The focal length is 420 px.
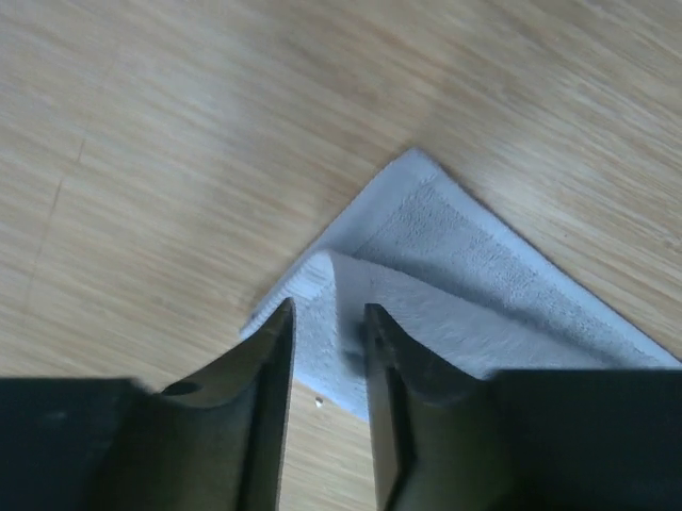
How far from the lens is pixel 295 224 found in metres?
0.18

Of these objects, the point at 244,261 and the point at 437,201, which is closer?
the point at 437,201

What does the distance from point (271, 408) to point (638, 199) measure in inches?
6.16

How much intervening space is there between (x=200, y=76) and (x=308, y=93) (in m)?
0.04

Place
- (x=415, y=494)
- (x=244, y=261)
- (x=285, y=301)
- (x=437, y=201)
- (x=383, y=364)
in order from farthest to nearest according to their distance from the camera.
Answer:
(x=244, y=261), (x=437, y=201), (x=285, y=301), (x=383, y=364), (x=415, y=494)

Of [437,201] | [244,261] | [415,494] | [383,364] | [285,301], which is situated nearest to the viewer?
[415,494]

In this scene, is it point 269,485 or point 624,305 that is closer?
point 269,485

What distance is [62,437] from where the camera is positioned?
3.0cm

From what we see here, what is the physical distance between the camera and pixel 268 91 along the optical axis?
15.2 cm

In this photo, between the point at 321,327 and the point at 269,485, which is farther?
the point at 321,327

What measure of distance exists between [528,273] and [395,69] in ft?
0.33

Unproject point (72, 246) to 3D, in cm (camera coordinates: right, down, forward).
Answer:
(-12.9, -0.5, 19.9)

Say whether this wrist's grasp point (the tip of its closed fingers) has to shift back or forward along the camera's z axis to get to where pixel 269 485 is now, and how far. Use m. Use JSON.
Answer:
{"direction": "back", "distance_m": 0.072}

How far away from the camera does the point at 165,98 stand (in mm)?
158

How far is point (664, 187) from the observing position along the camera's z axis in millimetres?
153

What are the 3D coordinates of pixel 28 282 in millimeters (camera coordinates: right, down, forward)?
(-163, 13, 214)

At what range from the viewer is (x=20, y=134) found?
17.2 centimetres

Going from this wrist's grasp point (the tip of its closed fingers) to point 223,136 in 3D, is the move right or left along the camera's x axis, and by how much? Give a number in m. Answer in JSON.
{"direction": "left", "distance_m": 0.043}

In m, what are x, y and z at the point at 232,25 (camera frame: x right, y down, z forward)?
(-0.038, -0.080, 0.142)

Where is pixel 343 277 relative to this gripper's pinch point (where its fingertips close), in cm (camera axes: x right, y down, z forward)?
(0.4, -1.0, 2.9)

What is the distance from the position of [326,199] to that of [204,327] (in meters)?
0.10

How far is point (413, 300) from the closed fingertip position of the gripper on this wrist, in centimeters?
4.9

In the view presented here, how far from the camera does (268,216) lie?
0.18 metres

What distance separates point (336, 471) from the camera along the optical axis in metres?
0.27

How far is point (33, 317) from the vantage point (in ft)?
0.74

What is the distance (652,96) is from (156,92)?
17.6 centimetres

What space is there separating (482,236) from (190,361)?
0.546 feet
